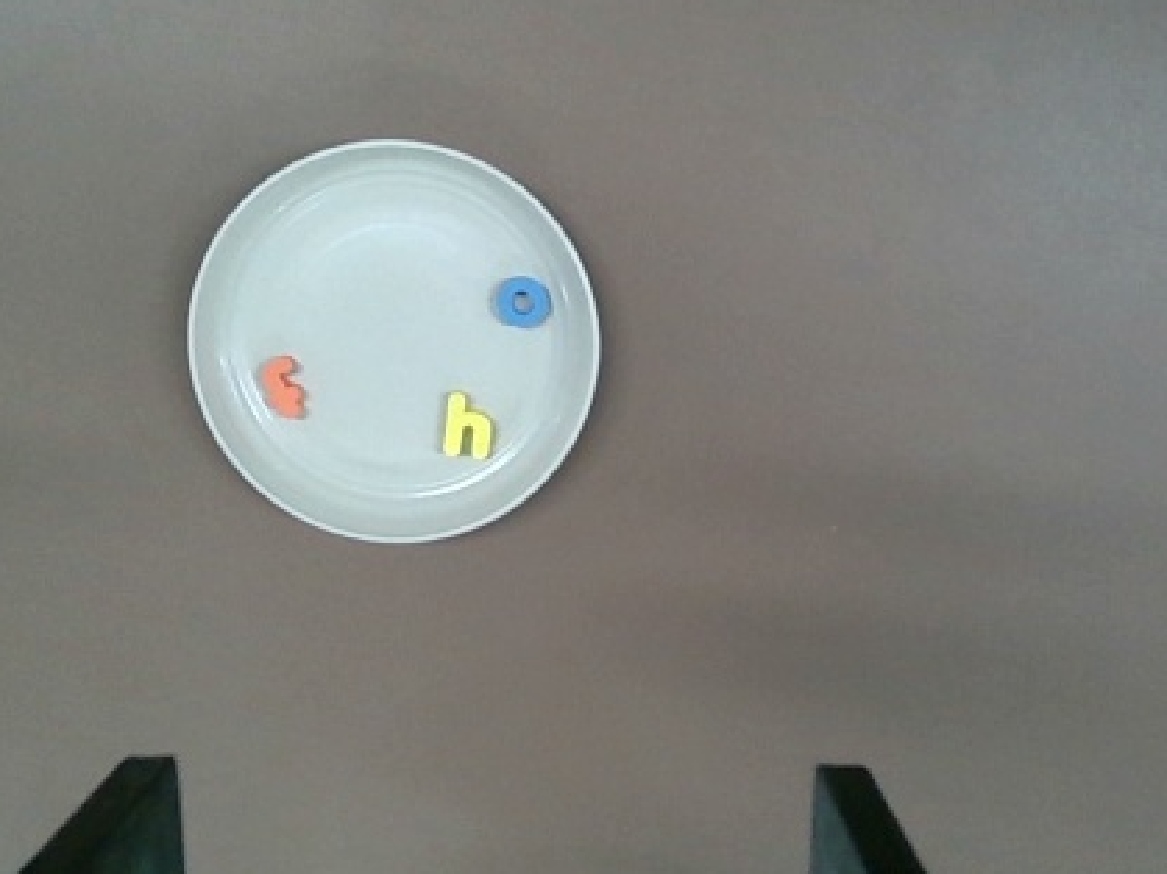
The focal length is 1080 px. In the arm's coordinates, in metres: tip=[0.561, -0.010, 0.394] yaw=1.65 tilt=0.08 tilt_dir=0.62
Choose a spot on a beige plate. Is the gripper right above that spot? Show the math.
Beige plate: at (363, 240)
Spot straight below the gripper: (517, 375)
Gap right in the image ~ -0.075 m
Gap up in the image ~ 0.068 m
Image right, in the arm's axes = (cos(yaw), sin(yaw)) = (cos(1.65), sin(1.65)) = (-0.079, 0.997)
Image up, in the arm's axes = (-sin(yaw), cos(yaw)) = (-0.997, -0.079)
Move = gap right * image right + gap up * image up = -0.075 * (-0.079, 0.997) + 0.068 * (-0.997, -0.079) = (-0.062, -0.080) m
New position = tip + move = (0.561, -0.010) + (-0.062, -0.080) = (0.499, -0.090) m
Length of the move = sqrt((-0.062)**2 + (-0.080)**2) = 0.101 m
Lined up (within 0.02 m)? 0.101 >= 0.02, so no
